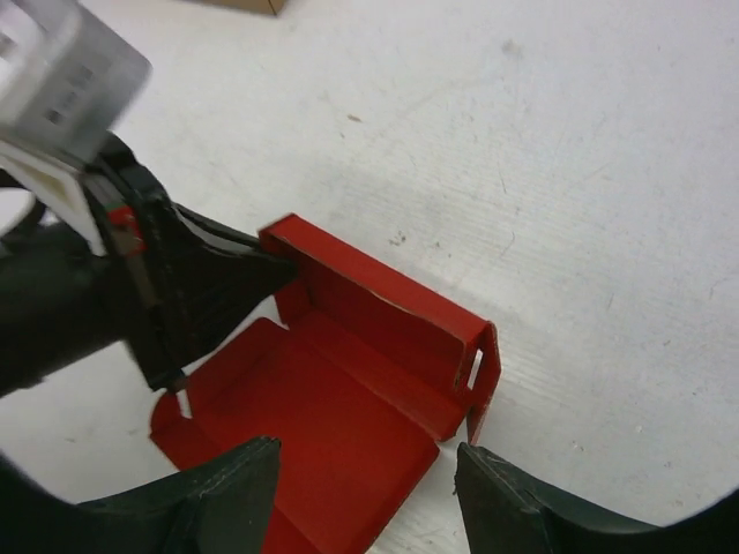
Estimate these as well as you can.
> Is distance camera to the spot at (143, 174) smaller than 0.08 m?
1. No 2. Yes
1
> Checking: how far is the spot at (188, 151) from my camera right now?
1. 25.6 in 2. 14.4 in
2
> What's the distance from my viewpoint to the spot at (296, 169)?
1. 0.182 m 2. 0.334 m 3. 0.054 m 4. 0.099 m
2
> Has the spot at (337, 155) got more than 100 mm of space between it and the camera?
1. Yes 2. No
1
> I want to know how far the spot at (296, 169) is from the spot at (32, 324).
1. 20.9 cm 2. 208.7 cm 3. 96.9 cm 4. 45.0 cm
1
